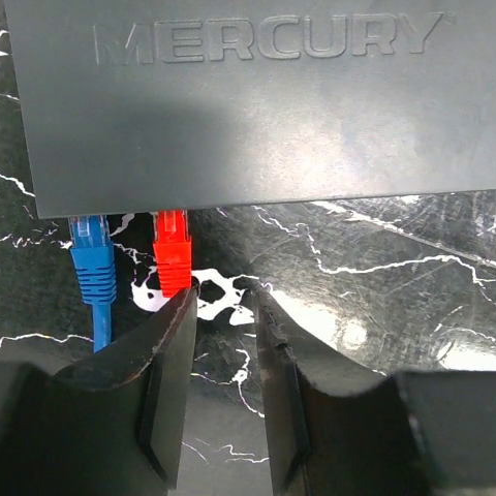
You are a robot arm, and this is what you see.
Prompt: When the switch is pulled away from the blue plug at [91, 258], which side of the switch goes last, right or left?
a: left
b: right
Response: a: left

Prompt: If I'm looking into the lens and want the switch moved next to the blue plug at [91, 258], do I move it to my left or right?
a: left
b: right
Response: b: right

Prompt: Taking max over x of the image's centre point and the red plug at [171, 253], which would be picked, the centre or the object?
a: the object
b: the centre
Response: b: the centre

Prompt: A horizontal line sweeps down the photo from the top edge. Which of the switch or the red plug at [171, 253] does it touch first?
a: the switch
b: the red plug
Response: a: the switch

